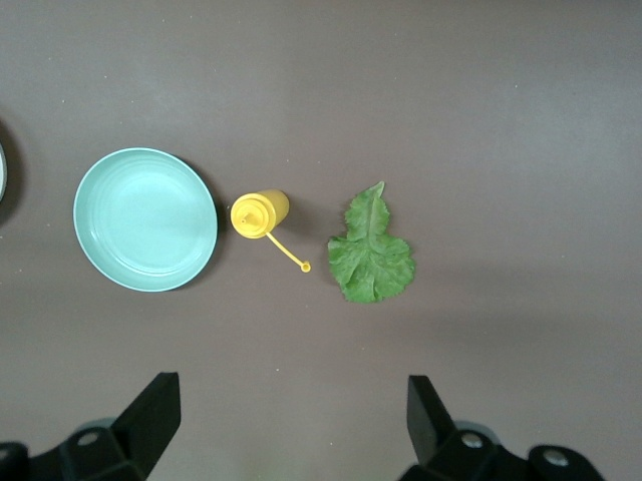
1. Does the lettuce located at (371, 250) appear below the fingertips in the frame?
no
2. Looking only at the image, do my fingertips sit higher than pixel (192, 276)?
no
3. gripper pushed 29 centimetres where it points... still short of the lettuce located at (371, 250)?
yes
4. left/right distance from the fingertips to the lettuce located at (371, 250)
8.1 centimetres right
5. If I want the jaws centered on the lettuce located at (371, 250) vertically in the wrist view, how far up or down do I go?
0.5 centimetres up
